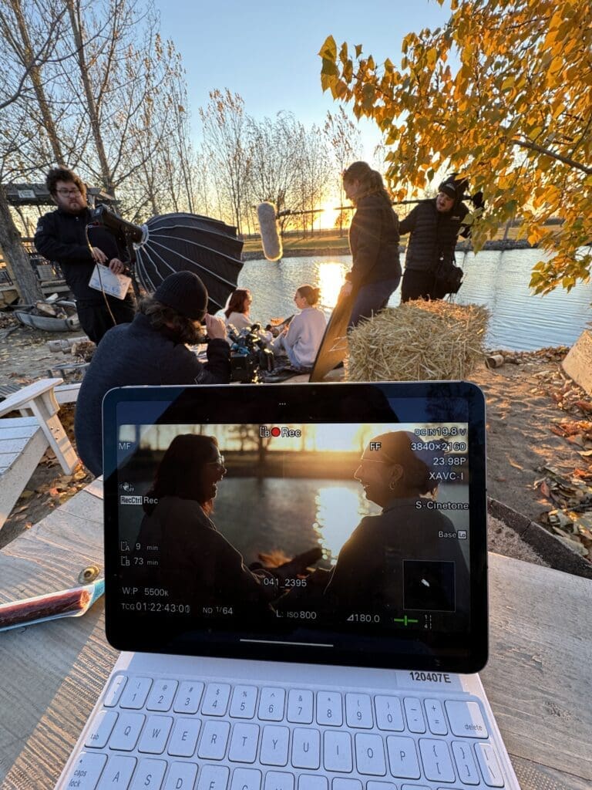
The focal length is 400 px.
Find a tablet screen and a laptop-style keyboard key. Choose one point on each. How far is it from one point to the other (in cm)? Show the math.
Tablet screen: pixel (300, 521), depth ≈ 25.0 cm
Laptop-style keyboard key: pixel (402, 757), depth ≈ 19.7 cm
Offset across the image ≈ 11.2 cm
Depth offset = 25.0 − 19.7 = 5.3 cm
Straight-line distance = √(offset across the image² + depth offset²) = √(11.2² + 5.3²) = 12.4 cm
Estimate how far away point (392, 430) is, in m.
0.248
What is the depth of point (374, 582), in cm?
24.1
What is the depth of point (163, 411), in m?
0.258
